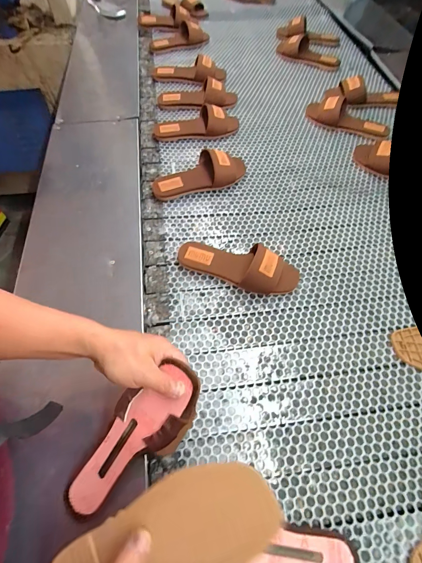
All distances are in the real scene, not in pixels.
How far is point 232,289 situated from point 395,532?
0.43 m

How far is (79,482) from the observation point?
0.38m

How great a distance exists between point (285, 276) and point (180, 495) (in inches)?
15.76

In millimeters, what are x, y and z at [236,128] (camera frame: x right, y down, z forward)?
(75, -451, 849)

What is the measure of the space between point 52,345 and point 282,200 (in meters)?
0.60

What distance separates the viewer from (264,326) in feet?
1.80

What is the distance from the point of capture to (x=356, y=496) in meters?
0.41

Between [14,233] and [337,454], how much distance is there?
1.83 metres

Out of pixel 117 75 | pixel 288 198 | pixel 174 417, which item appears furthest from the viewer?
pixel 117 75

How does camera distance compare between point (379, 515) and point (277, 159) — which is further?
point (277, 159)

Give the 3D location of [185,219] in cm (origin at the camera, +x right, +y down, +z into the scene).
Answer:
(-6.0, -14.5, 67.9)

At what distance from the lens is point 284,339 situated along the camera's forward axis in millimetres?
535

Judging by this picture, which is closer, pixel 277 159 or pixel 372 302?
pixel 372 302

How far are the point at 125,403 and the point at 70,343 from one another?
0.12m

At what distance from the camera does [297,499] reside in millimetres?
413

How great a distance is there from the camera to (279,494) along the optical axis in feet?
1.36

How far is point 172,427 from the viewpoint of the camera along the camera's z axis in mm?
354

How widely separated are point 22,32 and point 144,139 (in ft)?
2.98

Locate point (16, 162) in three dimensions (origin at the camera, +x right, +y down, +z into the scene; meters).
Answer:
(-0.996, -0.610, 1.474)

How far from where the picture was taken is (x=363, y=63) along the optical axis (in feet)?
3.48

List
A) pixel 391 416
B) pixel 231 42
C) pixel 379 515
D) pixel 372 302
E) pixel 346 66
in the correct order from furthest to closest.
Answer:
1. pixel 231 42
2. pixel 346 66
3. pixel 372 302
4. pixel 391 416
5. pixel 379 515

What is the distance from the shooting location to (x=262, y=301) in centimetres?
57.5

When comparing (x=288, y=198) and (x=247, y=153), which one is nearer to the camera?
(x=288, y=198)
